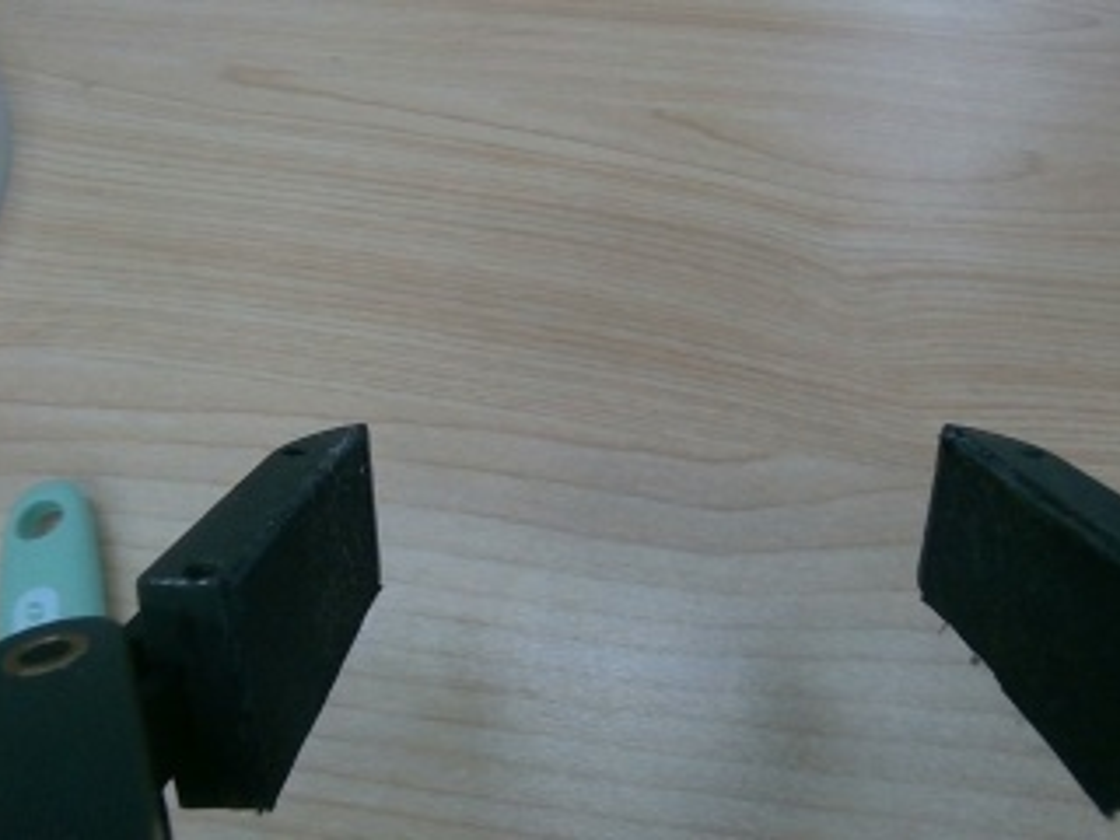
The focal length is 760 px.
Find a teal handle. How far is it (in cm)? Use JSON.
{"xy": [50, 533], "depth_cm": 13.4}
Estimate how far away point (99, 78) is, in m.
0.204
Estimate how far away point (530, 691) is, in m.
0.128
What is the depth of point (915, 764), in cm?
12.3
